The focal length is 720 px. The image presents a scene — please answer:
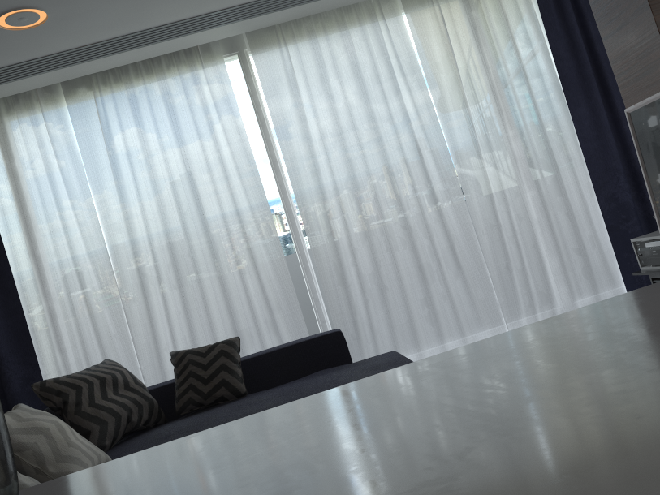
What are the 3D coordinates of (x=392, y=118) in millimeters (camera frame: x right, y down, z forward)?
(430, -886, 4886)

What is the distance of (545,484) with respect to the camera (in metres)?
0.29

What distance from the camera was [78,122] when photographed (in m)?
4.81

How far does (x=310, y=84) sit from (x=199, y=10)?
99 cm

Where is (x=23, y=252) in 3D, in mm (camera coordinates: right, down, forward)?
(-2026, 32, 4779)

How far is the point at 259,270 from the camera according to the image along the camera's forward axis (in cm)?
480

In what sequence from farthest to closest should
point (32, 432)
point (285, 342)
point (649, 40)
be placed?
point (285, 342) → point (649, 40) → point (32, 432)

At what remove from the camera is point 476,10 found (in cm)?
500

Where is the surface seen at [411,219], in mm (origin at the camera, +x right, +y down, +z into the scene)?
(555, -193, 4895)

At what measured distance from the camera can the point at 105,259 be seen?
15.7ft

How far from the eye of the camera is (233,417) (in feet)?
11.3

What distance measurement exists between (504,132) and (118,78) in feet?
8.80

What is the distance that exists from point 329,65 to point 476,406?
468cm

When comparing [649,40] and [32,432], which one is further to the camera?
[649,40]

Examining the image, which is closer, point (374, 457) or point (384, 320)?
point (374, 457)

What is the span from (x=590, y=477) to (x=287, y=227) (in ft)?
15.5

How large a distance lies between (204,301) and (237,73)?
161 cm

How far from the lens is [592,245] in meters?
4.97

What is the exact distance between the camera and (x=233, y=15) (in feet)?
14.5

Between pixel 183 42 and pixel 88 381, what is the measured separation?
87.9 inches

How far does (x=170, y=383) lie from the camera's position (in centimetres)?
414

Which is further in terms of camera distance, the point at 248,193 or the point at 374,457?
the point at 248,193

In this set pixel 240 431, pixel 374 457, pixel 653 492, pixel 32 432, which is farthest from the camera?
pixel 32 432
